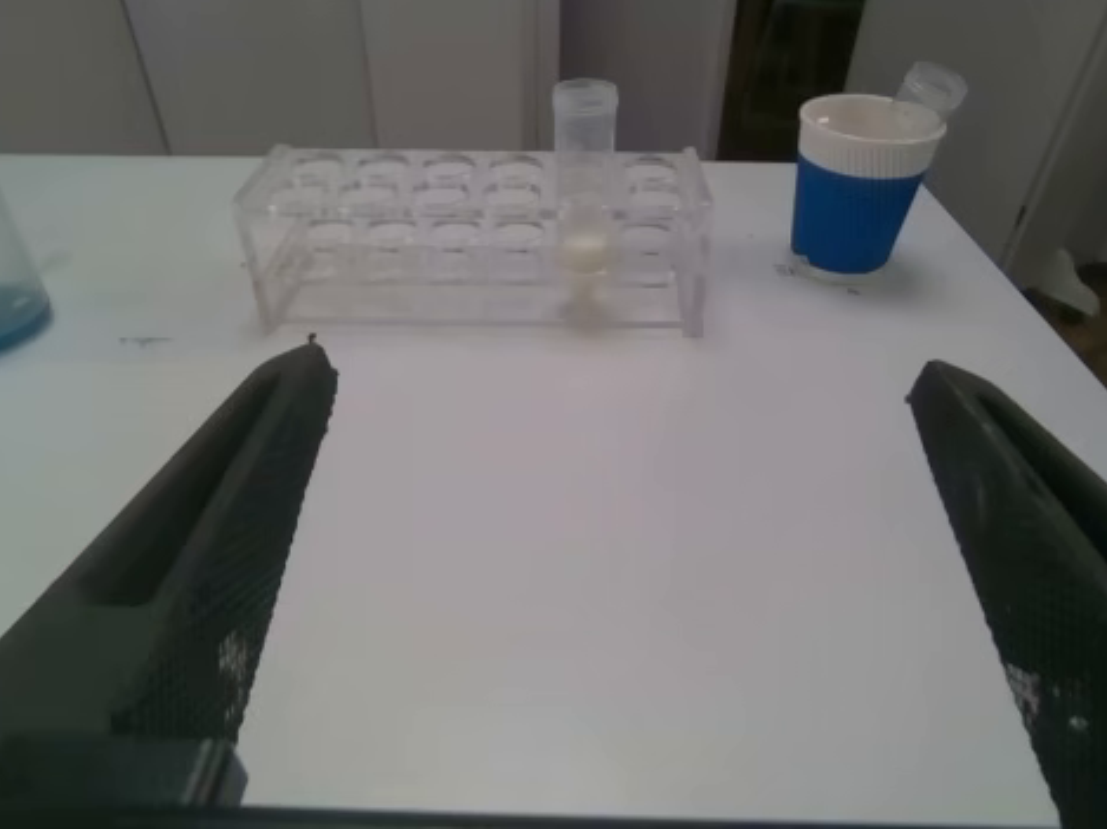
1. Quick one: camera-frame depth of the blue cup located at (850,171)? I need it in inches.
16 inches
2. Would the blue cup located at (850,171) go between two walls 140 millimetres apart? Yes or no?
Yes
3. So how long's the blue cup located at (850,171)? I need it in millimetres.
103 millimetres
